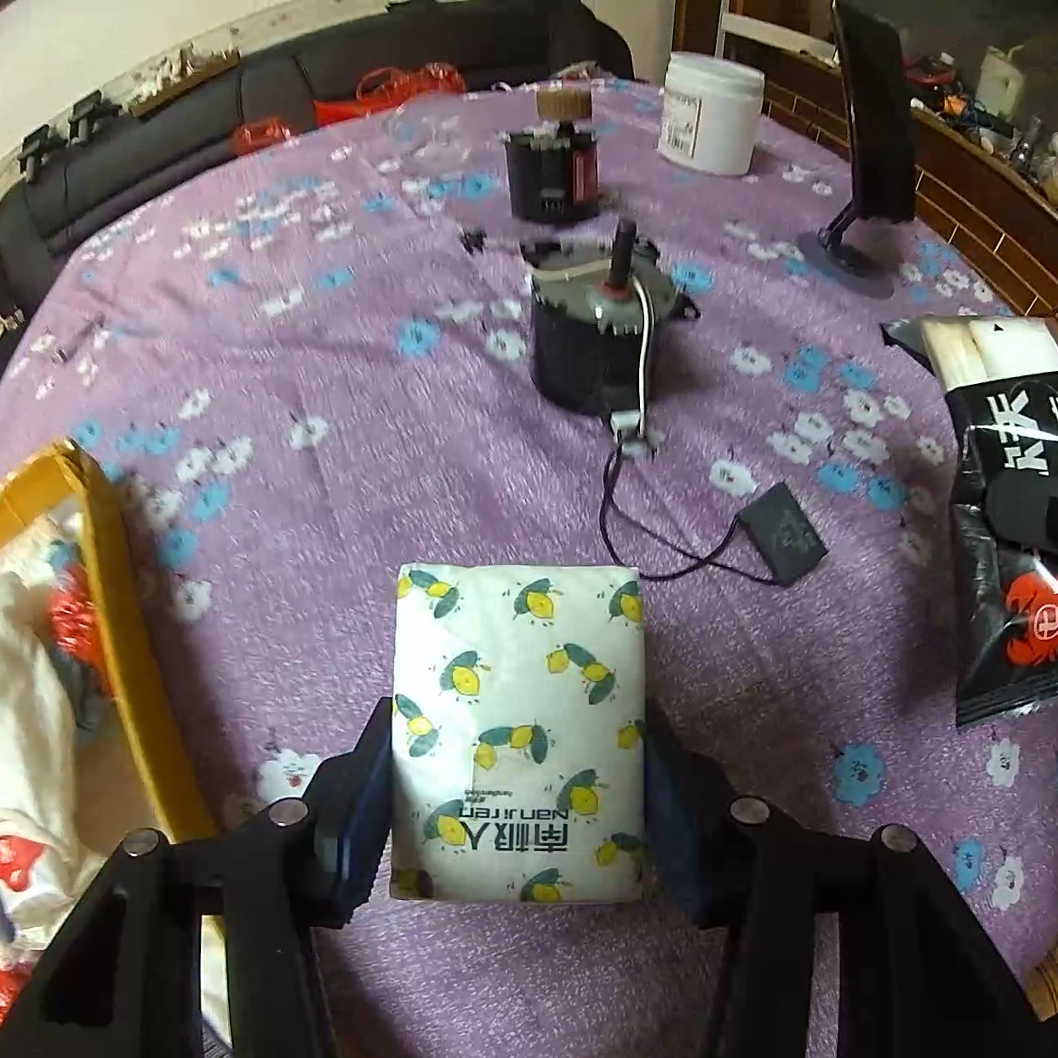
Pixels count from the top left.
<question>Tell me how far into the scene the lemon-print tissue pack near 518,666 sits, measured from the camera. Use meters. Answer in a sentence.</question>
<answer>Its depth is about 0.104 m.</answer>
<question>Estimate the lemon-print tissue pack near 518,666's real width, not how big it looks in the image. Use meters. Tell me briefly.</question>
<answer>About 0.050 m.</answer>
